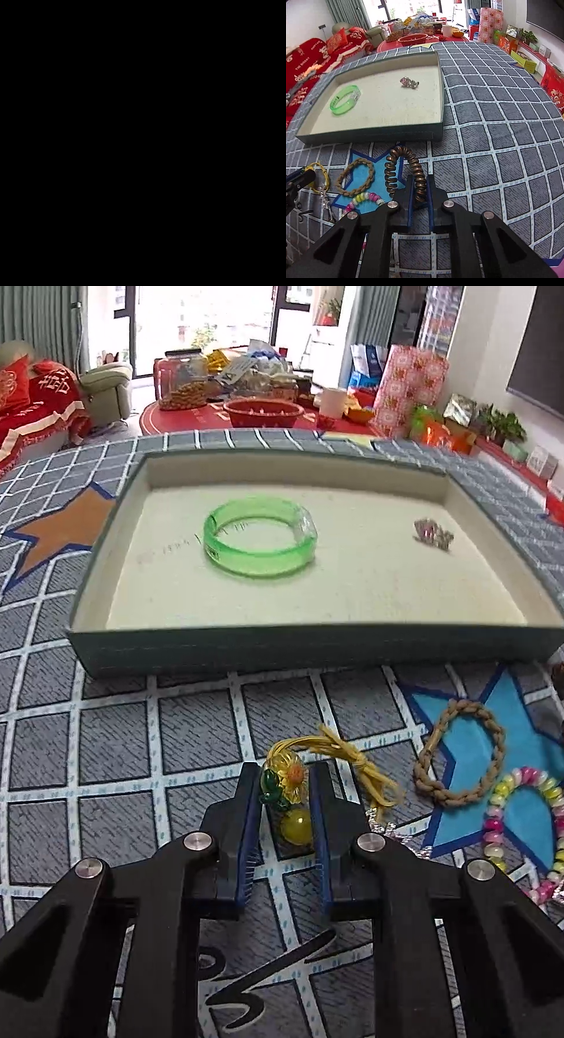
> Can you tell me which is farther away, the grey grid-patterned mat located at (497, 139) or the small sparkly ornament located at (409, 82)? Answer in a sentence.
My answer is the small sparkly ornament.
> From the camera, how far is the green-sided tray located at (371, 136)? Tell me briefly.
Roughly 0.158 metres from the viewpoint.
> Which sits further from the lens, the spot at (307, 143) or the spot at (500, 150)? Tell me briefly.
Looks like the spot at (307, 143).
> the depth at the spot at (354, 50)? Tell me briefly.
1.273 metres from the camera.
